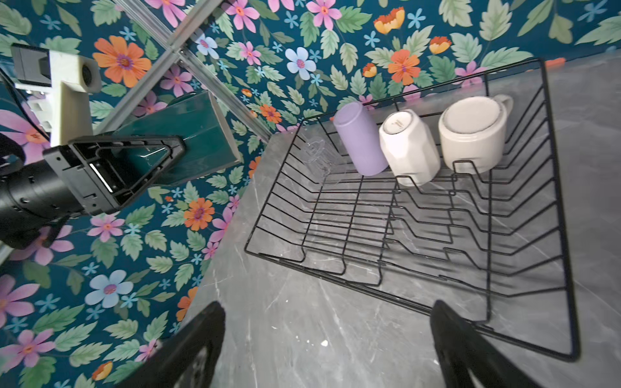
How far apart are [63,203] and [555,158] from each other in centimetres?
49.9

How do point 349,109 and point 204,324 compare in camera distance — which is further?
point 349,109

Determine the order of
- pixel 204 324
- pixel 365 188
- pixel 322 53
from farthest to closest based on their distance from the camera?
pixel 322 53
pixel 365 188
pixel 204 324

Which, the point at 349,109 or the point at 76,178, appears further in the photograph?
the point at 349,109

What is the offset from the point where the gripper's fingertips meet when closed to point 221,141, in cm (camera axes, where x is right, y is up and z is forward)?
(-10.9, 9.9, 14.1)

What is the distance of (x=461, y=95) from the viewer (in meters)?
0.467

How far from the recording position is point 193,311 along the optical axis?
2.049ft

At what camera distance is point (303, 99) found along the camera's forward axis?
2.208ft

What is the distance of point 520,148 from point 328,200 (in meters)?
0.364

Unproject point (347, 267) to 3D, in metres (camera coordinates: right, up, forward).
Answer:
(0.052, -0.142, 0.420)

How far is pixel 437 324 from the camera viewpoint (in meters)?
0.086

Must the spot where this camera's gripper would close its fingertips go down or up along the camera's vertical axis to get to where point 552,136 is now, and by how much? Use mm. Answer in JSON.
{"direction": "up", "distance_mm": 104}

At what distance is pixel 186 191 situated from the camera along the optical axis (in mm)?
707

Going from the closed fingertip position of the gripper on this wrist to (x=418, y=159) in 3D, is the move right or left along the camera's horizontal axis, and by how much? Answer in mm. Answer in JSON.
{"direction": "right", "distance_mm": 151}

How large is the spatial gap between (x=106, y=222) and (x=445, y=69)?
0.894 meters

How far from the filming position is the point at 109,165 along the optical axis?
0.661 feet

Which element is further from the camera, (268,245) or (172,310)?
(172,310)

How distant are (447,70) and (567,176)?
0.277 meters

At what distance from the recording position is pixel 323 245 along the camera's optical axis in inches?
18.81

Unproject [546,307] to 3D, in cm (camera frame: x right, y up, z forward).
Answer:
(26.7, -13.2, 25.7)

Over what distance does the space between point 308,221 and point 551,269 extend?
40.0 cm

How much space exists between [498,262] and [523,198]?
0.098 metres

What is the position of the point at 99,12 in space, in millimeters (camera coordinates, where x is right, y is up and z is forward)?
(-551, 408, 540)

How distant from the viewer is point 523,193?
0.321 m

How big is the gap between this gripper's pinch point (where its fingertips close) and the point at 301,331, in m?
0.380

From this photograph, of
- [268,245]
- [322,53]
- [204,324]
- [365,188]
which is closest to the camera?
[204,324]

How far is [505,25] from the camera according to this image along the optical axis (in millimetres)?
366
